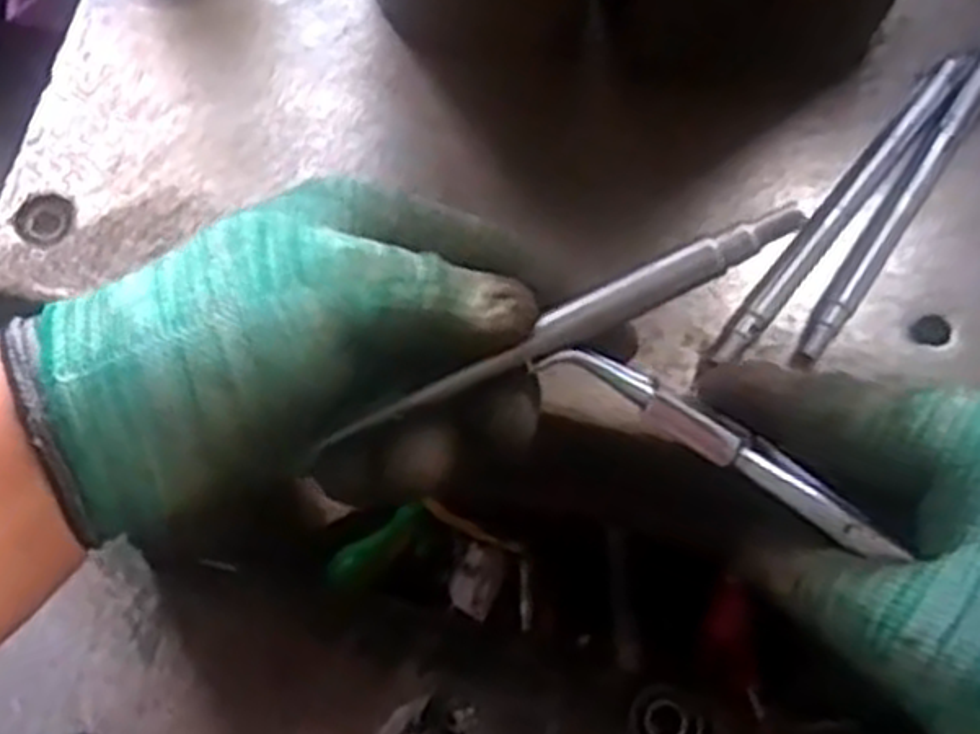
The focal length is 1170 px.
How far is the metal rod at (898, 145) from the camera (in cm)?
43.2
